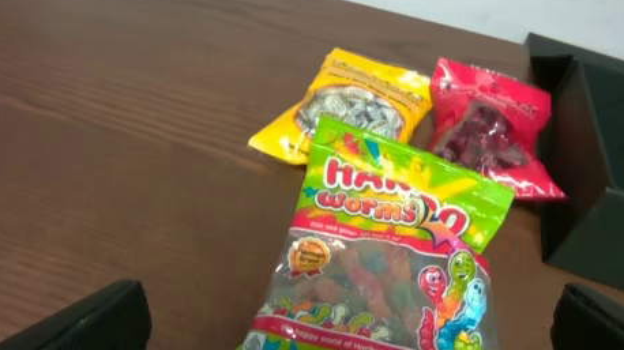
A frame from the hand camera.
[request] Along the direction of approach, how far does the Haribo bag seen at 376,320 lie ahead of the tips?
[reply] 10.0 cm
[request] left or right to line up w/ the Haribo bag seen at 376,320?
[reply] Right
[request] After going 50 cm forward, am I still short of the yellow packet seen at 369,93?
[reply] No
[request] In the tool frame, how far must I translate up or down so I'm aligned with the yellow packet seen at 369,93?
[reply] Down by 5.0 cm
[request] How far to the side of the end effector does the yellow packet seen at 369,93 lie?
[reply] Right by 1.8 cm
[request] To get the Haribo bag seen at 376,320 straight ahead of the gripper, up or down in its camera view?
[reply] Down
